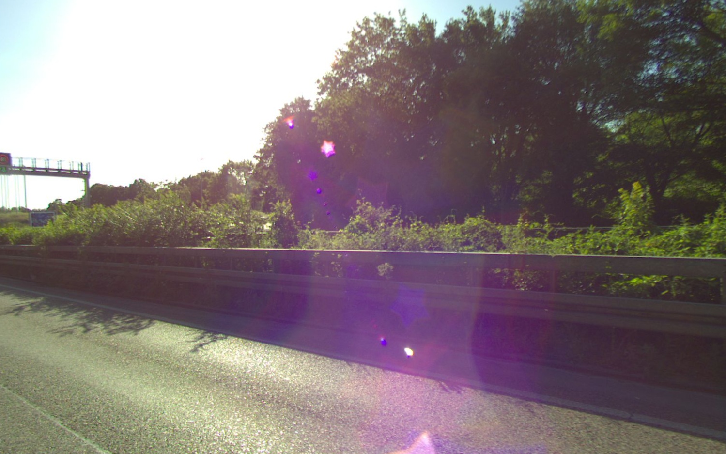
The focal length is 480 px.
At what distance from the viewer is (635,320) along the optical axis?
5035 millimetres

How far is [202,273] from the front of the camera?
31.9 ft

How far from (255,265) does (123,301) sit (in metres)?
3.73

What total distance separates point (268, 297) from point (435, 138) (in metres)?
26.9

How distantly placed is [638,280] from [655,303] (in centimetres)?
79

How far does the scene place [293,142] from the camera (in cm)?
4998

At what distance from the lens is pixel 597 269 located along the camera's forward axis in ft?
18.0

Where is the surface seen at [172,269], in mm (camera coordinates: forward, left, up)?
(10786, 4363, -936)

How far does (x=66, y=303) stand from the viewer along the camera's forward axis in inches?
418

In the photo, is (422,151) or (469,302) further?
(422,151)

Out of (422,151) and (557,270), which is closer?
(557,270)

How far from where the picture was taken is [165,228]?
12.3 meters

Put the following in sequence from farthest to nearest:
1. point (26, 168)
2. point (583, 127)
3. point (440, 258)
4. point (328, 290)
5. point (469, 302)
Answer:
point (26, 168), point (583, 127), point (328, 290), point (440, 258), point (469, 302)

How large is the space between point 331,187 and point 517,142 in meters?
21.7

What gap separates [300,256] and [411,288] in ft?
7.97

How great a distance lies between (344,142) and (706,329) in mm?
30264

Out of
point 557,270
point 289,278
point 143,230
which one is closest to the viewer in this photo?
point 557,270

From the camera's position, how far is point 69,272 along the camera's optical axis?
1412cm

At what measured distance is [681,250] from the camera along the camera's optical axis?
234 inches

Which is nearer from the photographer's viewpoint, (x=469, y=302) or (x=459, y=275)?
(x=469, y=302)

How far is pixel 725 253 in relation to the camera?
5.58 metres

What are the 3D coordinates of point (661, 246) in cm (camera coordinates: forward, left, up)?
(616, -365, -23)

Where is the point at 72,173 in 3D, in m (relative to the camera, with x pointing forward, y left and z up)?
(53.44, 33.28, 5.99)
